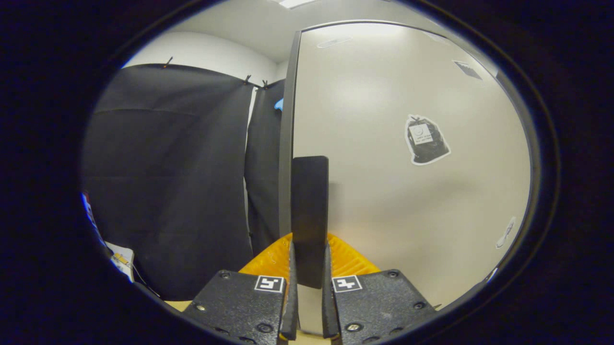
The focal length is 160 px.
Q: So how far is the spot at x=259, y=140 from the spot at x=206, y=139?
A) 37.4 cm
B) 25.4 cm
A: A
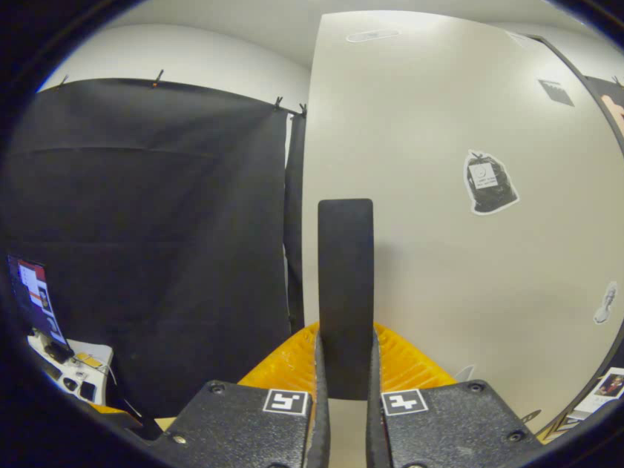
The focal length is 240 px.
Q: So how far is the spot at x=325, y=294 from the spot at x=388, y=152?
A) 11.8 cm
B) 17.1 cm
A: A
